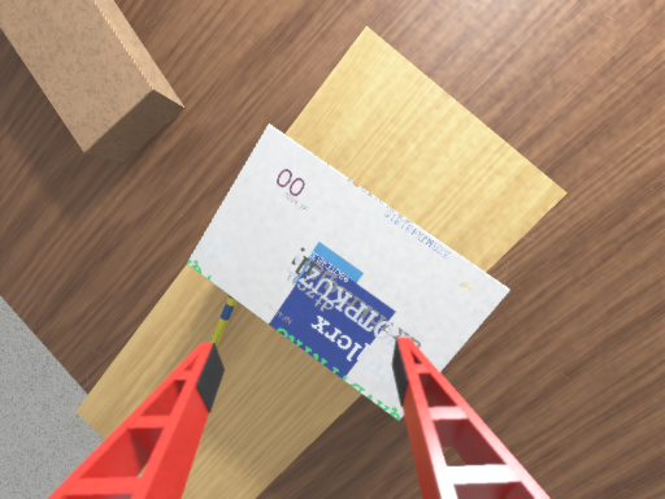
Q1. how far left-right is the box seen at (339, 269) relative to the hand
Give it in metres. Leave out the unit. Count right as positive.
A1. 0.017

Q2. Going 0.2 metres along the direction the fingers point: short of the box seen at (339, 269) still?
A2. no

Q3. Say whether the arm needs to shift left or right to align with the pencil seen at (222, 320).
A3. left

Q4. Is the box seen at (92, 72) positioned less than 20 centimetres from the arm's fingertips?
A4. no

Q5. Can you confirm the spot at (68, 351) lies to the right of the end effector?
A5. no

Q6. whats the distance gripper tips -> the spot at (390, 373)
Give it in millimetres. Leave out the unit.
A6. 131

